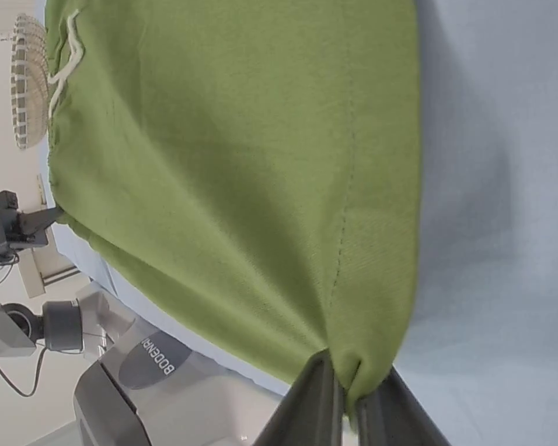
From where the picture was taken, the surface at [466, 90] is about 5.8cm away.
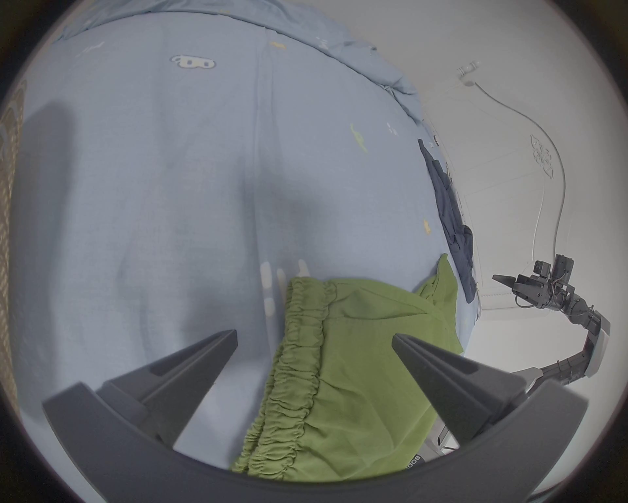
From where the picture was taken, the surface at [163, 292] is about 7.1cm away.
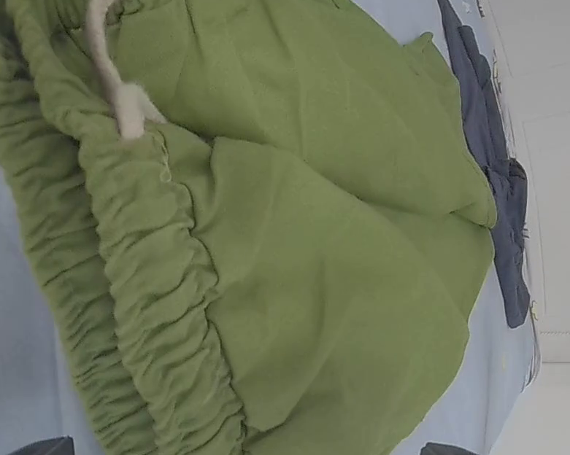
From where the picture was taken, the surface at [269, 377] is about 10.7cm away.
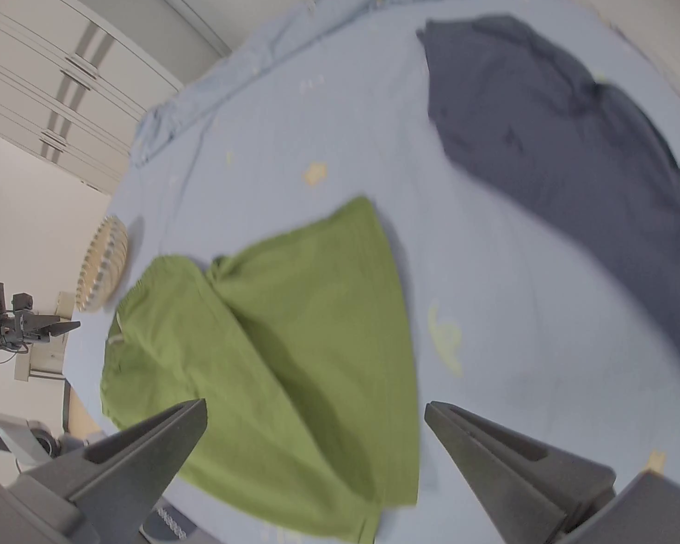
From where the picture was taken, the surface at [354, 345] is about 18.9cm away.
